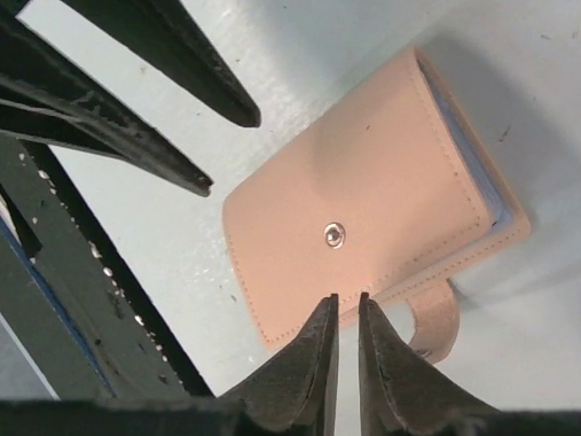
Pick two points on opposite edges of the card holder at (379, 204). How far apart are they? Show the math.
Actual size ≈ 10.8 cm
Edges: (260, 332), (486, 154)
Apparent size = √((486 − 260)² + (332 − 154)²) = 288 px
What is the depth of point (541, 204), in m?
0.18
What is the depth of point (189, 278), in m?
0.26
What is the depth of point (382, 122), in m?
0.16
